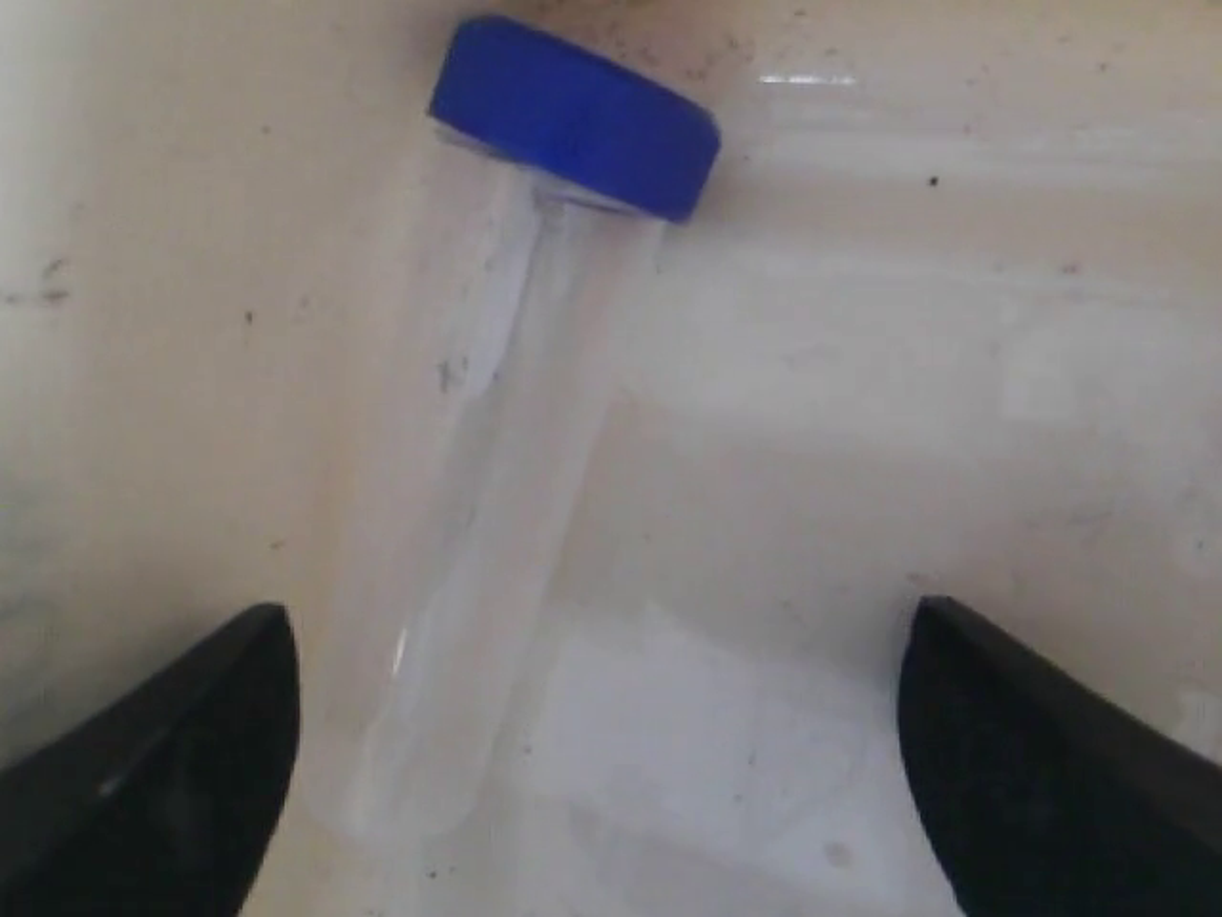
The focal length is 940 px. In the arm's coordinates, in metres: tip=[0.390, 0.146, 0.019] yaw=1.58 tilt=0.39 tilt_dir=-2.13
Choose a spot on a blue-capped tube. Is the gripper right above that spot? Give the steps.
Blue-capped tube: at (501, 516)
Going straight down, the gripper lands at: (639, 624)
Gap right in the picture: about -0.022 m
Gap up in the picture: about 0.013 m
Picture right, in the arm's axes = (cos(yaw), sin(yaw)) = (cos(1.58), sin(1.58)) = (-0.009, 1.000)
Picture up, in the arm's axes = (-sin(yaw), cos(yaw)) = (-1.000, -0.009)
Move = gap right * picture right + gap up * picture up = -0.022 * (-0.009, 1.000) + 0.013 * (-1.000, -0.009) = (-0.013, -0.022) m
Target = tip + move = (0.390, 0.146) + (-0.013, -0.022) = (0.377, 0.124) m
Length of the move = sqrt((-0.013)^2 + (-0.022)^2) = 0.026 m
Lined up (within 0.02 m)? 0.026 >= 0.02, so no
